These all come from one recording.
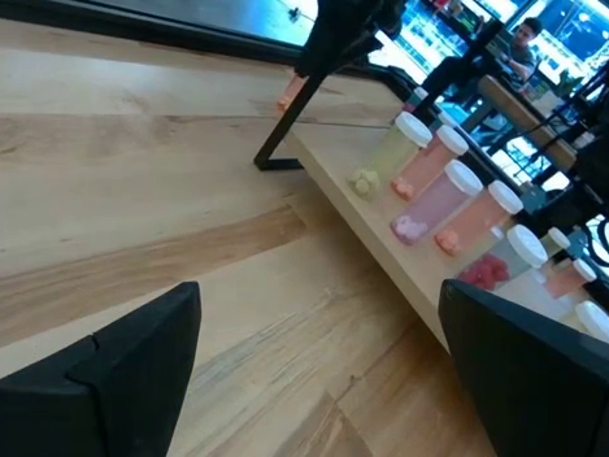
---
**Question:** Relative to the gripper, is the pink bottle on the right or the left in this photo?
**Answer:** Right

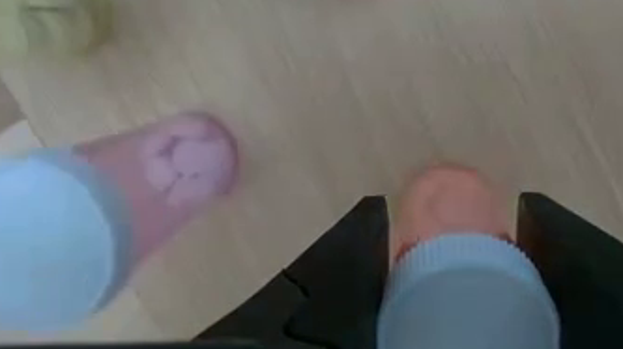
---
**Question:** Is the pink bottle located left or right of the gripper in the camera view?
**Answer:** Left

